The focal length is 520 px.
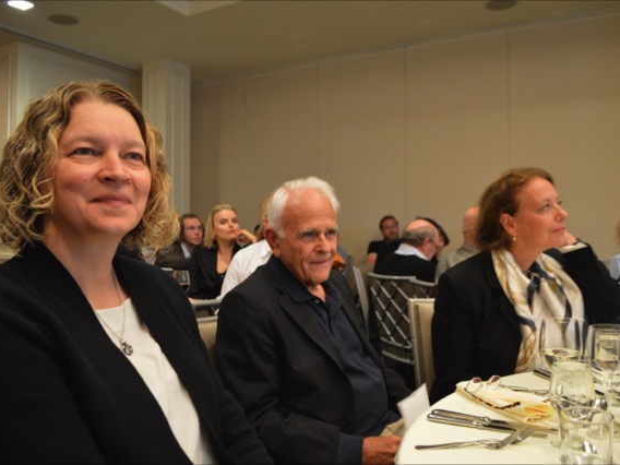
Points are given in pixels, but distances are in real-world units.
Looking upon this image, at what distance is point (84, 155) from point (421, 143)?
593 cm

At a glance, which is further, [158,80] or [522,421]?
[158,80]

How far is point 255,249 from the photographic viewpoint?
3446mm

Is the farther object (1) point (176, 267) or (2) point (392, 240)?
(2) point (392, 240)

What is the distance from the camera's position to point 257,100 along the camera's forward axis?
792cm

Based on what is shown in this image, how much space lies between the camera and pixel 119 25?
19.7ft

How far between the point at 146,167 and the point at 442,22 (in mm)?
5545

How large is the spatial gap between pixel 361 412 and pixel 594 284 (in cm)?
124

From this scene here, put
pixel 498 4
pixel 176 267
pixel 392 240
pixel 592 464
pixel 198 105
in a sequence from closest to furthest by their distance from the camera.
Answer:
pixel 592 464
pixel 176 267
pixel 498 4
pixel 392 240
pixel 198 105

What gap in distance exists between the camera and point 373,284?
359cm

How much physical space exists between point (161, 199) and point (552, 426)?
3.67ft

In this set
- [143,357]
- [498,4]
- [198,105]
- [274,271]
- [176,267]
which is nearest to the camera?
[143,357]

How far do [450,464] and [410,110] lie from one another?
6.13 m

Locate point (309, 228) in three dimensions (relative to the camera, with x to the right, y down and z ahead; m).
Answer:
(0.00, -0.01, 1.83)

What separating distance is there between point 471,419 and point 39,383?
0.95m

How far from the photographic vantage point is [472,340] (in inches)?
76.9

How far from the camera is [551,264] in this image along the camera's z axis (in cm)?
229

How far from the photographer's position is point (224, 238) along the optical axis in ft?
15.6

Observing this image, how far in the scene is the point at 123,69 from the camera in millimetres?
7543

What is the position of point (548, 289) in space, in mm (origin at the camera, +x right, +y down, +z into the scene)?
(948, 228, 2076)

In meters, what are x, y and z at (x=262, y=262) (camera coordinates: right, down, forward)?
(-0.30, 0.19, 3.29)

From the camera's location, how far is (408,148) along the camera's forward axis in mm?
6736

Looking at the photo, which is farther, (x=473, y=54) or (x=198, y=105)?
(x=198, y=105)
